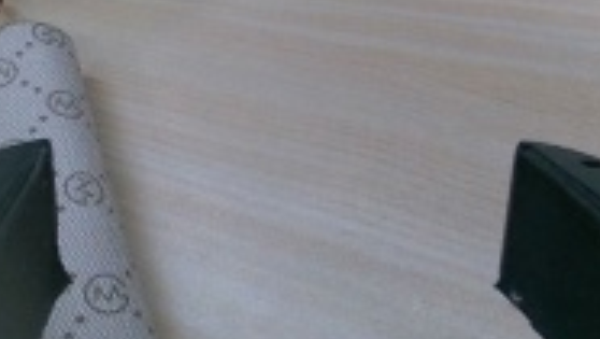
[request] Would you say point (456,295) is behind point (143,169), depth-wise, from the camera's view?
[reply] No.
[request] Distance from point (456,295) to point (279,169)?
[reply] Point (456,295) lies at a distance from point (279,169) of about 4.8cm.
[request] If you stretched a string from point (227,166) straight to point (220,95), how long would it be?
[reply] The actual distance between point (227,166) and point (220,95) is close to 2.1cm.
[request] Determine whether point (279,169) is located at a distance greater than 8.1cm from the camera.
[reply] Yes.
[request] How far does the camera sit from point (395,285)?
[reply] The distance between the lens and point (395,285) is 14.9cm.
[request] Let me check the distance from point (230,188) to point (395,285).
[reply] The estimated distance from point (395,285) to point (230,188) is 4.3cm.
